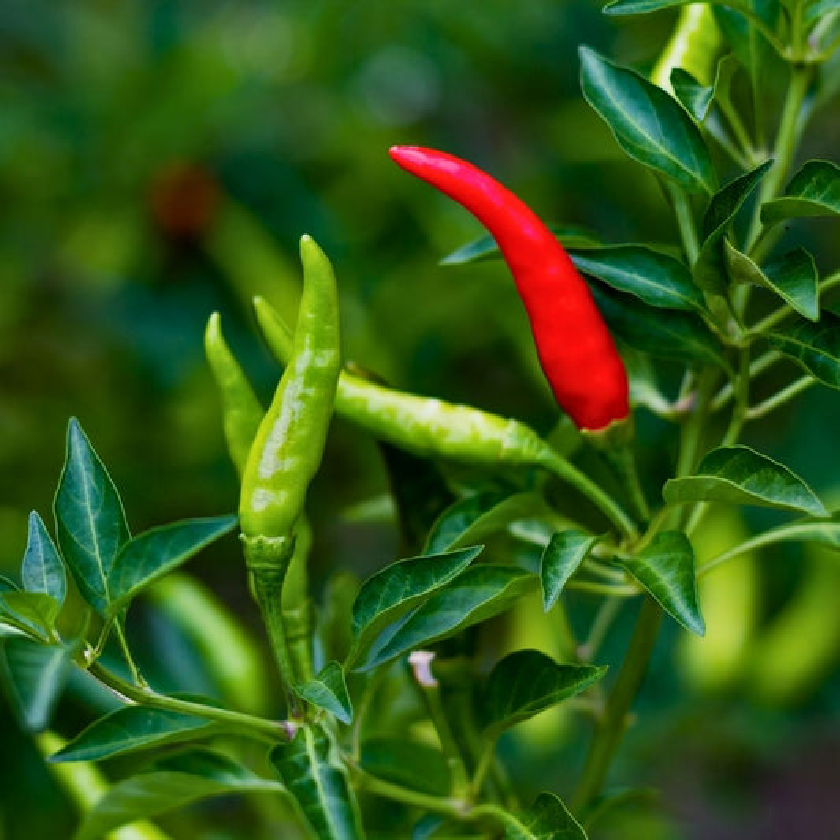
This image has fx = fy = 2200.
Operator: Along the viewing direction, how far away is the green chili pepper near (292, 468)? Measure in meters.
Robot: ~0.334m
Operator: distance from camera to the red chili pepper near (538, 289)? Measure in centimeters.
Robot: ~34.5cm
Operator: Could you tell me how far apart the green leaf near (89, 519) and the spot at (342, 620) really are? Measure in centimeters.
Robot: ~7.8cm
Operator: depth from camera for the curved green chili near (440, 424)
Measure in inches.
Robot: ~13.9in
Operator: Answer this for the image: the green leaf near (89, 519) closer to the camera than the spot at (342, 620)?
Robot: yes
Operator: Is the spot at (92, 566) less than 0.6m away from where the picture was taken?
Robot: yes
